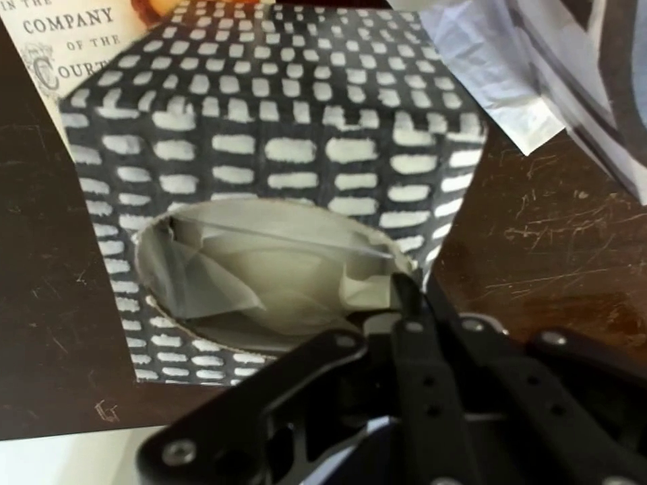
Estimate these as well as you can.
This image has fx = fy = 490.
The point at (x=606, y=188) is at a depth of 35 centimeters.
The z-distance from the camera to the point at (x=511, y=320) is 43 centimeters.
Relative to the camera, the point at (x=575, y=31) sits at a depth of 18 centimeters.
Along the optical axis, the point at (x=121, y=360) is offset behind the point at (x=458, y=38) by 18 centimeters.
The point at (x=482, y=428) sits 9 centimeters from the camera.
